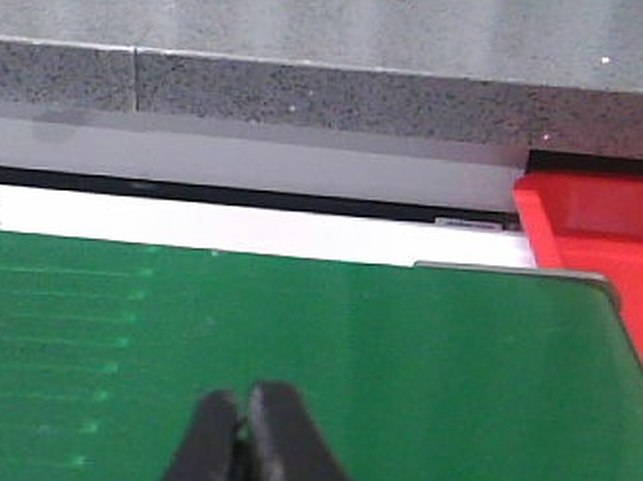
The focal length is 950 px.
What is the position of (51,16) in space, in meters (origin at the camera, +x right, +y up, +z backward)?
(-0.161, 0.134, -0.551)

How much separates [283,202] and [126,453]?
31.1cm

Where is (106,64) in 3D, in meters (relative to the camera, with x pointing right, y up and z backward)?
(-0.119, 0.098, -0.516)

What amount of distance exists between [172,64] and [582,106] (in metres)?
0.220

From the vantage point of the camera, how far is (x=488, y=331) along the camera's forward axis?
1.134 ft

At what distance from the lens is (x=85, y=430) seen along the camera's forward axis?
28.0 centimetres

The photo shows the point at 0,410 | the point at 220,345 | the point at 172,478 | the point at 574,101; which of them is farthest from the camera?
the point at 574,101

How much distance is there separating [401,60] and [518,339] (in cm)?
22.8

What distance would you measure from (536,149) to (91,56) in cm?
24.9

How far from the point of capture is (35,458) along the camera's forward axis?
268 mm

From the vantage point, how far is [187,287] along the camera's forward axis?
0.354m

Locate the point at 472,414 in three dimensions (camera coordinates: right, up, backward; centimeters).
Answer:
(4.7, -5.4, -30.5)

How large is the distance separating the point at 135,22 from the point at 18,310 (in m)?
0.273

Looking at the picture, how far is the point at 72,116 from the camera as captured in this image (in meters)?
0.543

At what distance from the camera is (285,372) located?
314 millimetres

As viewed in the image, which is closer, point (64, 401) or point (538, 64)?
point (64, 401)

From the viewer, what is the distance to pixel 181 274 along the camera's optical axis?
361 mm

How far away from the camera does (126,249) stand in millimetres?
373

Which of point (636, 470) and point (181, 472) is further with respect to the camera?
point (636, 470)

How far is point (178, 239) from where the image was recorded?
0.527m

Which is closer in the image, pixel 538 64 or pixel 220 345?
pixel 220 345

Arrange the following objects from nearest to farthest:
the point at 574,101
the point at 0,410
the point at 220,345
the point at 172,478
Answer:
1. the point at 172,478
2. the point at 0,410
3. the point at 220,345
4. the point at 574,101

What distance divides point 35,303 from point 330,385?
0.365 ft
